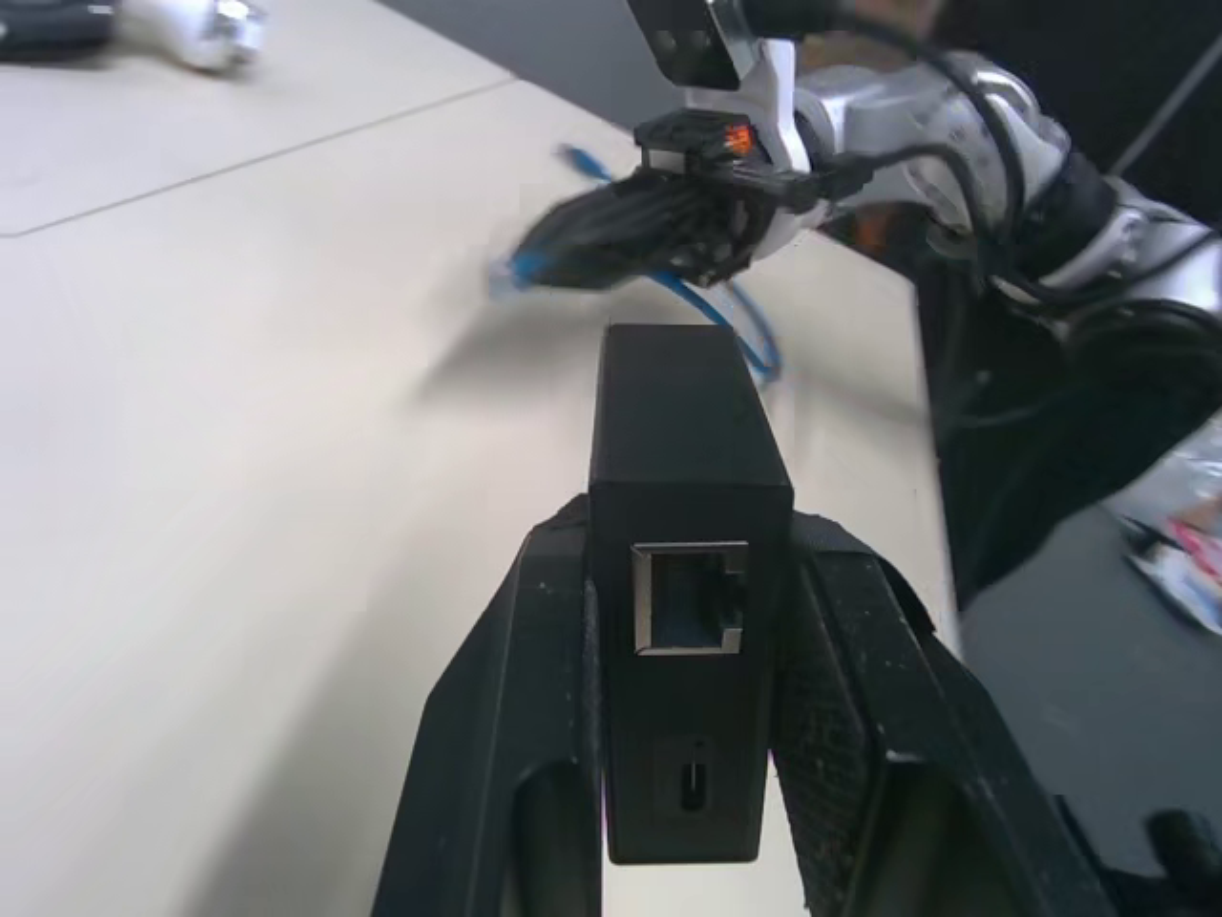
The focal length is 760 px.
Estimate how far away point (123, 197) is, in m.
0.292
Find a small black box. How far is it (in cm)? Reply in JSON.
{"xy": [690, 574], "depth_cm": 7.6}
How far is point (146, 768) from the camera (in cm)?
15.6
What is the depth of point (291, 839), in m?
0.157
